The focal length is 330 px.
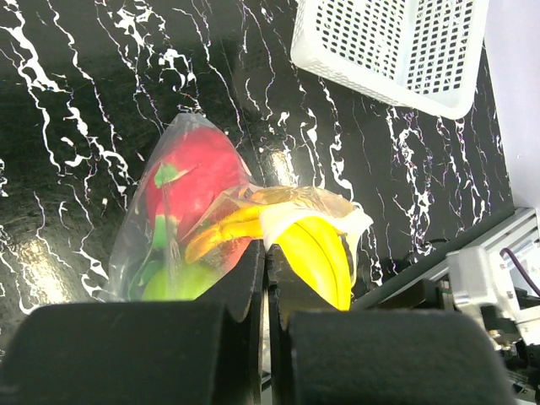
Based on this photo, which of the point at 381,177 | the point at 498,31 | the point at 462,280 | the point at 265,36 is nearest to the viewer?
the point at 462,280

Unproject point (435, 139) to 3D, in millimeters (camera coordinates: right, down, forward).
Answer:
(280, -112, 556)

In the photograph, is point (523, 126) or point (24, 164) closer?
point (24, 164)

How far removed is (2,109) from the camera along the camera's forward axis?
299 mm

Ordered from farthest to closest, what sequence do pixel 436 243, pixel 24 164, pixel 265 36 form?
pixel 436 243 > pixel 265 36 > pixel 24 164

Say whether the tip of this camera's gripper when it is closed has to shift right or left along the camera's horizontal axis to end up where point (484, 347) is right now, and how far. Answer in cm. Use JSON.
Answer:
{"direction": "right", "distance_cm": 2.4}

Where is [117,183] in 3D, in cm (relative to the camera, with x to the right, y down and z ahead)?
(-16.1, -2.3, 34.4)

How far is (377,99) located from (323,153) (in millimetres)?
119

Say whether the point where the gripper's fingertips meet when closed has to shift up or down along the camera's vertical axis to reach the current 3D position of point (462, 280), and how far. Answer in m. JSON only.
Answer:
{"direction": "down", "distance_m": 0.031}

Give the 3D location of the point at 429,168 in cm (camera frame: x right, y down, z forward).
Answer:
(26.8, -6.3, 55.2)

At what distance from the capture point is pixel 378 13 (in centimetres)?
48.2

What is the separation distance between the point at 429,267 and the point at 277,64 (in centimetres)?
41.8

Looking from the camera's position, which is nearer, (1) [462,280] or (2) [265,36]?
(1) [462,280]

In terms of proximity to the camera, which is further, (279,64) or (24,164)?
(279,64)

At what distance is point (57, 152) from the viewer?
1.048ft

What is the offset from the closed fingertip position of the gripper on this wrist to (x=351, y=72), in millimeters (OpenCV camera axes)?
(85, -157, 192)

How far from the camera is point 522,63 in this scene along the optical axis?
619 millimetres

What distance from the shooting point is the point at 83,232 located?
1.090 feet

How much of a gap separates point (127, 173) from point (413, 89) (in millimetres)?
415

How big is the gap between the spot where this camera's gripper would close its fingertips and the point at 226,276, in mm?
50

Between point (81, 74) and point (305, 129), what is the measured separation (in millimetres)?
265

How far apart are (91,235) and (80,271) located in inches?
1.47

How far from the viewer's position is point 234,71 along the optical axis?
0.40 m

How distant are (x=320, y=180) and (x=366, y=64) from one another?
18.7cm

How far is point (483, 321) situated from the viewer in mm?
206

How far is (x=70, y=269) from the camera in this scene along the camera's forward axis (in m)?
0.33

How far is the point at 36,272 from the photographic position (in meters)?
0.32
